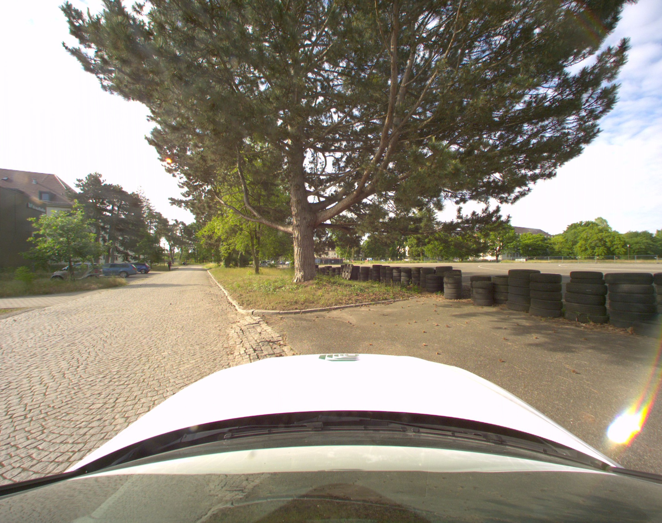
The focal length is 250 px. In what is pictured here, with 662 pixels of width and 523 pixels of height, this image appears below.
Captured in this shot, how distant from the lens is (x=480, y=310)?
7.12 metres

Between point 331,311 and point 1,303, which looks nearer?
point 331,311

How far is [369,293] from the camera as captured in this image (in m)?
9.08

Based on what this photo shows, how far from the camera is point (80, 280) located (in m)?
16.8

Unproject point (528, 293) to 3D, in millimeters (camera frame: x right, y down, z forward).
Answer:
(5371, 919, 6906)

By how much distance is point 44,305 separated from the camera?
30.3 feet

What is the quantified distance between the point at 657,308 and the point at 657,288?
1.28 ft

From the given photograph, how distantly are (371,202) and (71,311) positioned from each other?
392 inches

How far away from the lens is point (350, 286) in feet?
36.6

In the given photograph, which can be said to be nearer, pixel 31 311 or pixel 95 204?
pixel 31 311

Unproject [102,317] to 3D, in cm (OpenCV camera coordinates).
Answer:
(-659, 160, 699)

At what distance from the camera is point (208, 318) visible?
671 centimetres

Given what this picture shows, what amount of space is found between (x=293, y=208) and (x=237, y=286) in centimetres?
509

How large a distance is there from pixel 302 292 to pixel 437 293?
569 cm

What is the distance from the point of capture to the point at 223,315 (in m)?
7.31

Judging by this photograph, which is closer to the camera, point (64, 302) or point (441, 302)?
point (441, 302)

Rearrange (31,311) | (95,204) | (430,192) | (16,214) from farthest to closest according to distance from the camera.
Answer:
(95,204)
(16,214)
(31,311)
(430,192)

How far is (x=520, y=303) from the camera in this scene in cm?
704

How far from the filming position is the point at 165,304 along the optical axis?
9.15m

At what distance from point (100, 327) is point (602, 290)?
1158cm

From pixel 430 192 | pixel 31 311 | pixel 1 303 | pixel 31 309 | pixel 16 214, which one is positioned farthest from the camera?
pixel 16 214

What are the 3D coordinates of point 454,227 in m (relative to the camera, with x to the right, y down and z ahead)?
(5.29, -1.41, 10.98)

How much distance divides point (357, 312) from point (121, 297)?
1068 cm
